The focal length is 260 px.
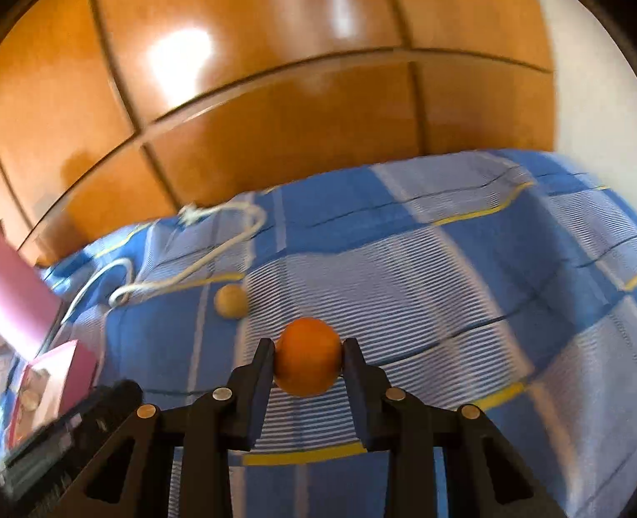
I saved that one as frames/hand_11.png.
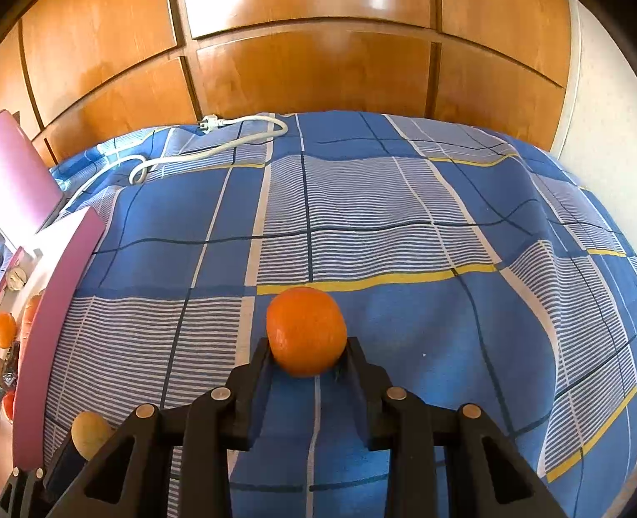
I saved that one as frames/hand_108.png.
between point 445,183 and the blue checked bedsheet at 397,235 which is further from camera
point 445,183
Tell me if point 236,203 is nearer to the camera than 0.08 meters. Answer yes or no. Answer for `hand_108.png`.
no
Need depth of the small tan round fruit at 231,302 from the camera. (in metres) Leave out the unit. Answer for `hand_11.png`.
0.188
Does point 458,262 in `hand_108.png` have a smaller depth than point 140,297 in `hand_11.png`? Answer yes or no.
yes
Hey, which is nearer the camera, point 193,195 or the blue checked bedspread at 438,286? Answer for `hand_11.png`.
blue checked bedspread at 438,286
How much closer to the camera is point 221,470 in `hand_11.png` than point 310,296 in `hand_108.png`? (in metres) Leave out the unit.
0.069
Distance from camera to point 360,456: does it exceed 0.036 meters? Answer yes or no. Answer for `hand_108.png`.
yes
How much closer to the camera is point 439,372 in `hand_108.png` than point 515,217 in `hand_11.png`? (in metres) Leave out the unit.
0.085
